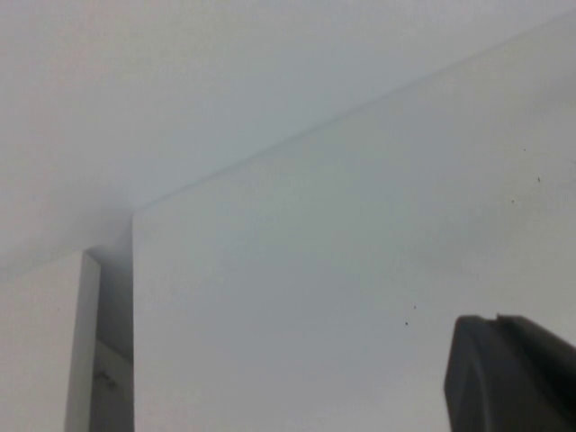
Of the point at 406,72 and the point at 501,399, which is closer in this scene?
the point at 501,399

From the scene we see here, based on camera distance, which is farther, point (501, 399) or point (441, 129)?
point (441, 129)

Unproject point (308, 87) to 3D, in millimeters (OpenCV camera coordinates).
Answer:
(19, -140, 575)

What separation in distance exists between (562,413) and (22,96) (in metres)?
0.549

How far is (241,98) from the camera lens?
1.867 ft

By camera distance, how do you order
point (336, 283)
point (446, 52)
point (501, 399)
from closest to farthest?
point (501, 399), point (336, 283), point (446, 52)

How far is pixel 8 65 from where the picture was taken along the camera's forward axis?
0.497 metres

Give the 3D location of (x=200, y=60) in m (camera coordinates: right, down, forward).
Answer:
(-0.087, -0.155, 0.530)

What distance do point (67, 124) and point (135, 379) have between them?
0.259 metres

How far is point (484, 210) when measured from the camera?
1.496 feet

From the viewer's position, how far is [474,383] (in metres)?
0.100

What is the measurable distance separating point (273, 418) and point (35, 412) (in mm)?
248

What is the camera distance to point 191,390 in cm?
45.6

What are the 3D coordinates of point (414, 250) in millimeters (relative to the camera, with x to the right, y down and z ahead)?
(104, 25, 458)

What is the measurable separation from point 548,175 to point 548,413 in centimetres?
41.9

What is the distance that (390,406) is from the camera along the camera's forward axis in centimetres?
38.3

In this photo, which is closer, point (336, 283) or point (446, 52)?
point (336, 283)

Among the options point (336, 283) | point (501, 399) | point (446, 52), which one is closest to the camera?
point (501, 399)

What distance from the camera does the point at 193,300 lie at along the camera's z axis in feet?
1.709

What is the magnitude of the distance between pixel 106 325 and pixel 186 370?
0.348 m

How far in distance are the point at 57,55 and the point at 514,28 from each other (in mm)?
452

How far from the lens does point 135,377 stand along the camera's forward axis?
0.490 meters

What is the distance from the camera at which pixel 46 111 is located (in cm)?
53.6
